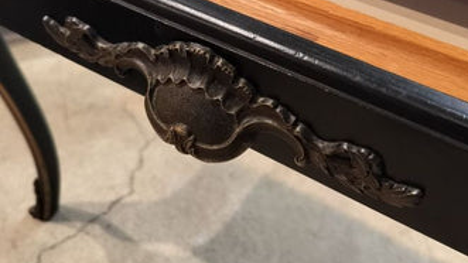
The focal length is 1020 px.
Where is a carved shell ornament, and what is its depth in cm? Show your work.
Position in the image: (225, 112)
Edge pixels: (44, 24), (417, 202)
Size in pixels = sqrt((417 - 44)**2 + (202 - 24)**2) = 413 px
Actual size ~ 19.0 cm
Distance = focal length * actual size / size in pixels = 1020 * 19.0 / 413 = 46.9 cm
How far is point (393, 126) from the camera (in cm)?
41.9
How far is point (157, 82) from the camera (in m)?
0.48
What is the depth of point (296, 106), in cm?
44.6
